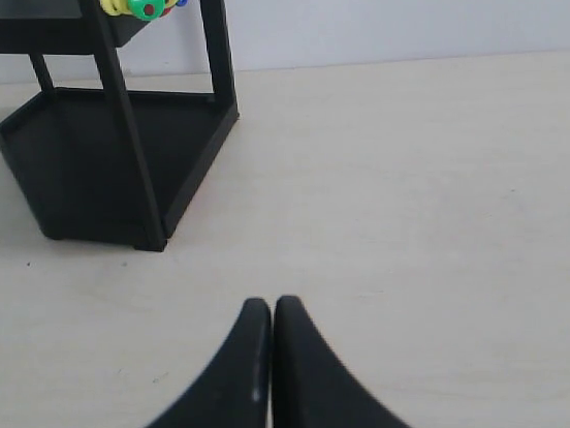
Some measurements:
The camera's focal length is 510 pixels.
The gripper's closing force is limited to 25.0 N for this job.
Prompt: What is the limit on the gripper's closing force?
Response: 25.0 N

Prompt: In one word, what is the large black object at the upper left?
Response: Rack

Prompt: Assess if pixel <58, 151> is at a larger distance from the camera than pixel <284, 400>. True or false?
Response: true

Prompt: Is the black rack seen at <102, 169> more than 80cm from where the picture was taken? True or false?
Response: false

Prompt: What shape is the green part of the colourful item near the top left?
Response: The green part is round.

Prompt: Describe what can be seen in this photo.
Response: A black rack with an open lower tier stands at the left on a pale tabletop, with something yellow, green and blue partly visible on its upper level. The rest of the tabletop is mostly empty. The dark tips of a gripper reach in from the bottom edge.

